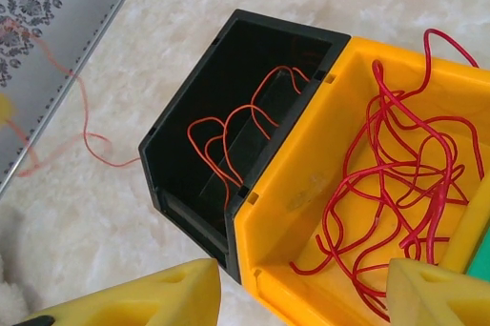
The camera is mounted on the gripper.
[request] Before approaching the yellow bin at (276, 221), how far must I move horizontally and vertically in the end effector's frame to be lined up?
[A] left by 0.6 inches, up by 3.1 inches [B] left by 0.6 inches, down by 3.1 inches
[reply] B
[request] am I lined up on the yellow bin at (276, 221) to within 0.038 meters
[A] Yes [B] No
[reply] B
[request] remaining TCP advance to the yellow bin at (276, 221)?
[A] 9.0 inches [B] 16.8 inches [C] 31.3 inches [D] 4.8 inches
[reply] D
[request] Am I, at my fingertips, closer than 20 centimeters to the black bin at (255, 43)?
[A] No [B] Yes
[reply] A
